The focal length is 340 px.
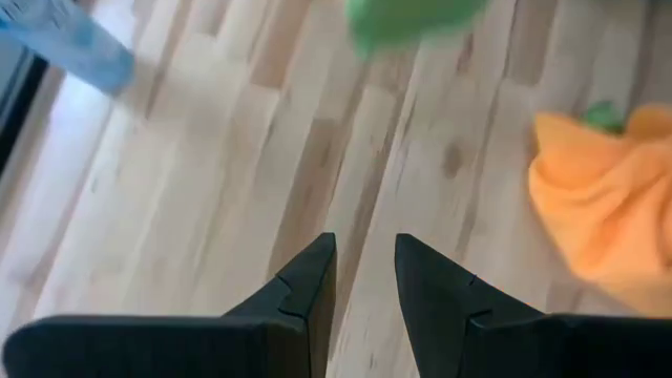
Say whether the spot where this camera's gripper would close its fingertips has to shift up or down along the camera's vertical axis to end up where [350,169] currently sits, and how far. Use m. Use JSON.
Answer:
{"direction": "up", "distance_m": 0.043}

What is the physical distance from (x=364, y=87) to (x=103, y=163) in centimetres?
30.0

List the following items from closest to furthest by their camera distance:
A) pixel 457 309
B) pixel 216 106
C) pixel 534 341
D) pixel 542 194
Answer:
pixel 534 341 → pixel 457 309 → pixel 542 194 → pixel 216 106

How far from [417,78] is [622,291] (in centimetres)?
26.4

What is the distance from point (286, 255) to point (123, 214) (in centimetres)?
18.4

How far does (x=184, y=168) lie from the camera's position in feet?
1.203

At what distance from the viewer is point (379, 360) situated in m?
0.327

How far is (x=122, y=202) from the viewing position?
365mm

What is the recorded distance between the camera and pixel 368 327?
332mm

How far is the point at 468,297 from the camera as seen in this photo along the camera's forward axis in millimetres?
65

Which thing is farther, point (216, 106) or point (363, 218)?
point (216, 106)

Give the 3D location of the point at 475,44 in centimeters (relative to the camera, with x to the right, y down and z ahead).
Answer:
(14.8, -16.0, 36.6)

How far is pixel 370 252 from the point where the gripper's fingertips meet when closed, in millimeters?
237

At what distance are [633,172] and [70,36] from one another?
1.599ft

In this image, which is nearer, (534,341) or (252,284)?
(534,341)

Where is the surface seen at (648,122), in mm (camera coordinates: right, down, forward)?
(263, -59, 285)

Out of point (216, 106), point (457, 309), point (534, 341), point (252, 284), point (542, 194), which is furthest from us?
point (216, 106)

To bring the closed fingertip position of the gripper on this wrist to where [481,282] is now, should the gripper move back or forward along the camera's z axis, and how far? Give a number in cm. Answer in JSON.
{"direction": "back", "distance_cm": 3.8}

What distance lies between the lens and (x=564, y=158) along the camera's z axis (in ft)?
0.993

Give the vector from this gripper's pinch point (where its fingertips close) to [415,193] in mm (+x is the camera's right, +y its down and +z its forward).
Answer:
(68, -17, 238)

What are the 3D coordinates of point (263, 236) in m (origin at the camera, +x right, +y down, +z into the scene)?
(-0.078, 0.046, 0.351)

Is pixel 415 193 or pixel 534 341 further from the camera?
pixel 415 193

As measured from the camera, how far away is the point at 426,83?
1.193ft

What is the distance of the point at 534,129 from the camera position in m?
0.349

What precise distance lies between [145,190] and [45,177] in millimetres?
118

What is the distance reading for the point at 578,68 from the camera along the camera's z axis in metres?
0.356

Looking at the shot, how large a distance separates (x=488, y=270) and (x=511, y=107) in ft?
0.558
